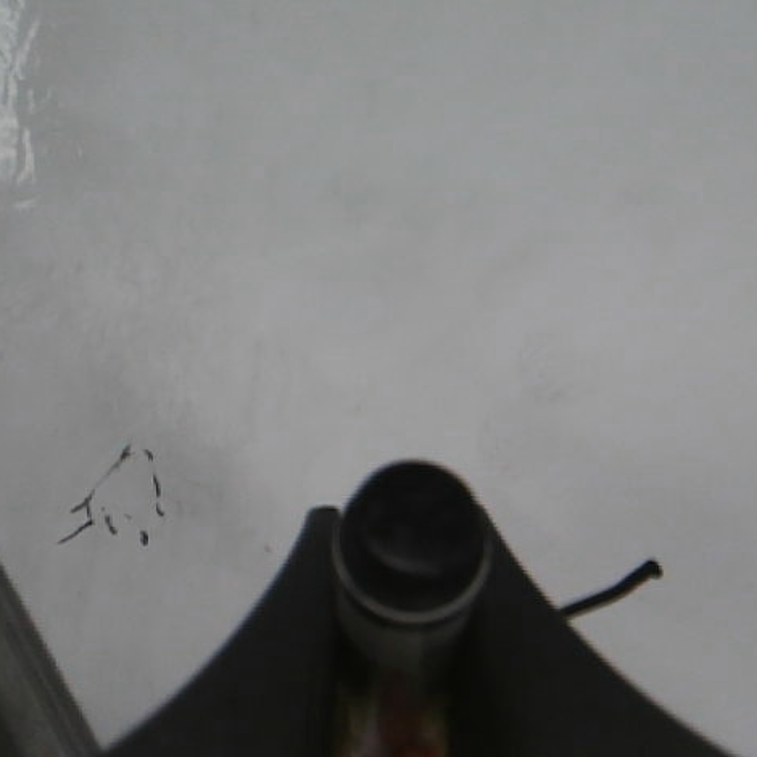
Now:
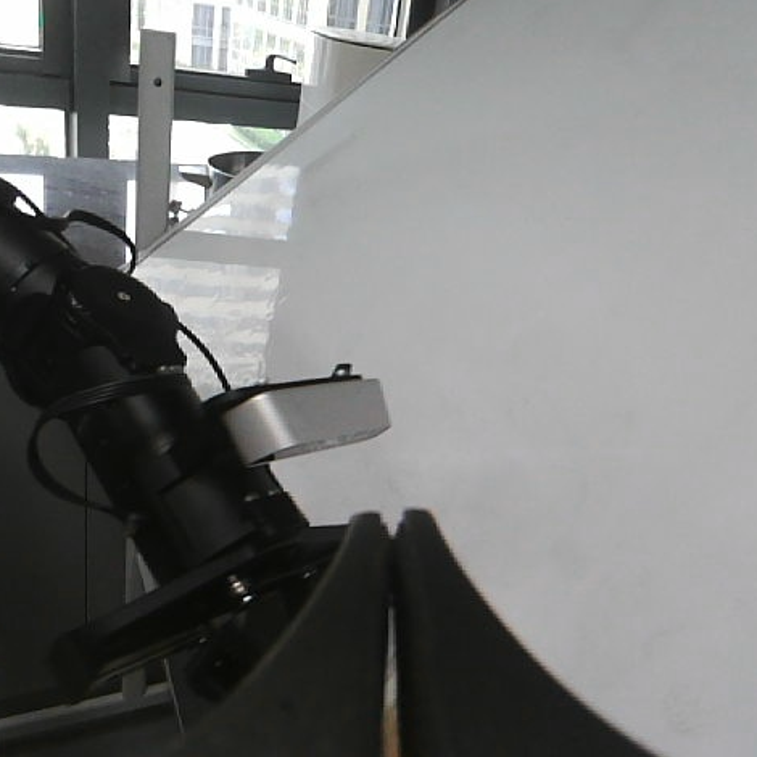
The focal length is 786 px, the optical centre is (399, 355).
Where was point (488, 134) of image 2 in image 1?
out of view
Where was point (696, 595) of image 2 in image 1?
[552, 192]
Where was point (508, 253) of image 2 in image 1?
out of view
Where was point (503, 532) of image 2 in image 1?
[251, 169]
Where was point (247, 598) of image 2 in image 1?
moved
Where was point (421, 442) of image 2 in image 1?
[116, 69]
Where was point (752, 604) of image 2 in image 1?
[640, 186]
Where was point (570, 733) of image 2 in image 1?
on the gripper
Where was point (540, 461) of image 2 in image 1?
[300, 57]
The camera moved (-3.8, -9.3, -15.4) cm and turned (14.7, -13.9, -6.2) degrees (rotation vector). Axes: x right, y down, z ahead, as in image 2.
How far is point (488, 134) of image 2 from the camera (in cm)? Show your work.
Match in image 1: out of view, so can't triangulate
Depth by eye: about 71.1 cm
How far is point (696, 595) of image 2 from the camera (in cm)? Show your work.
Match in image 1: (552, 192)
Lens distortion: small
With the camera's turn undone = (552, 192) rotated by (-14.7, 13.9, 6.2) degrees = (767, 421)
Parallax in y = 421 - 595 = -174 px
Pixels from centre = 421 - 355 = 66 px
Depth = (focal length * move down - pixels from centre * move ahead) / parallax = (786 * (-9.3) - 66 * (-15.4)) / (-174) = (-7309.8 - (-1016.4)) / (-174) = -6293.4 / (-174) = 36.2 cm
